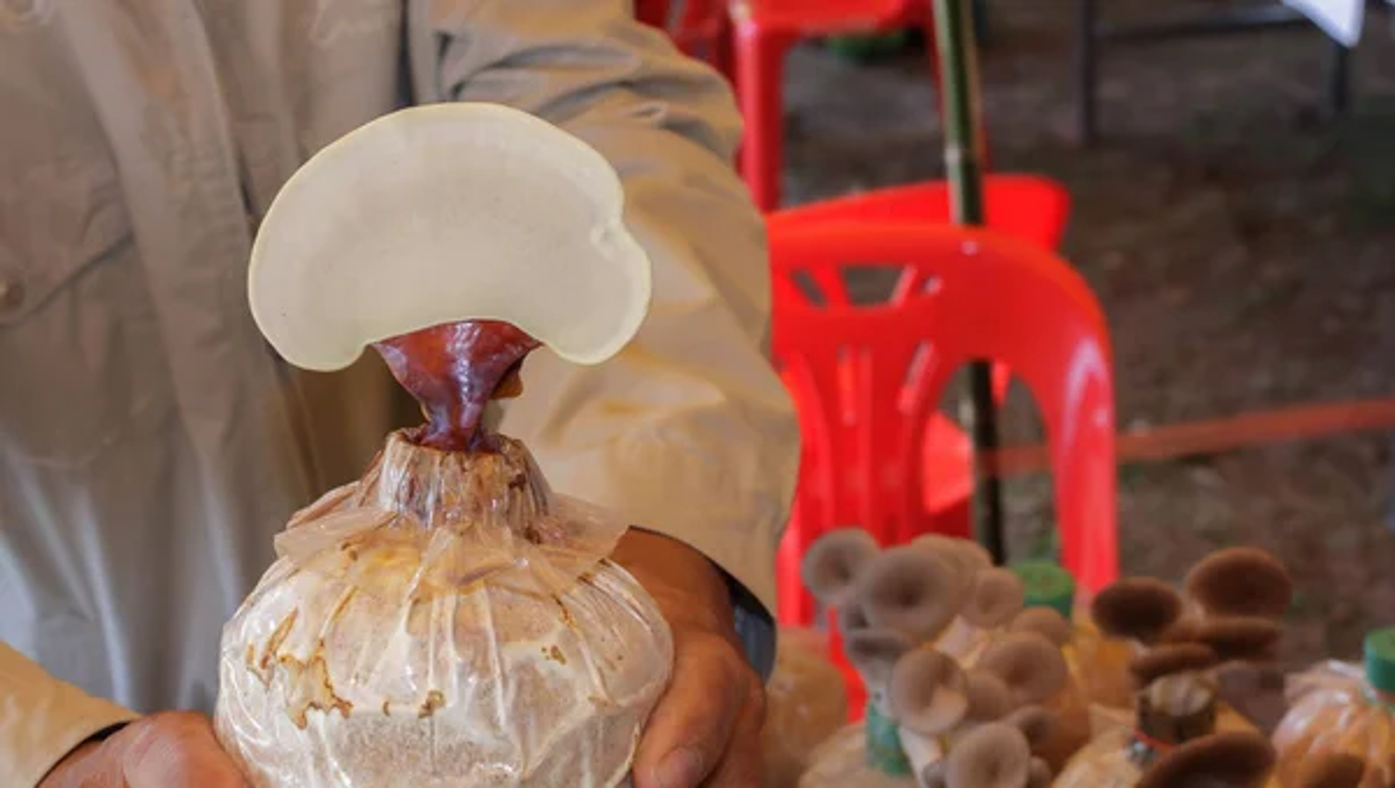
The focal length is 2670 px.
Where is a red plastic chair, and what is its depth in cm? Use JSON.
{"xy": [914, 366], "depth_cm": 313.2}
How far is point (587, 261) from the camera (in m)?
1.584
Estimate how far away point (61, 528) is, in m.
2.026
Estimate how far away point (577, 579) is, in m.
1.664
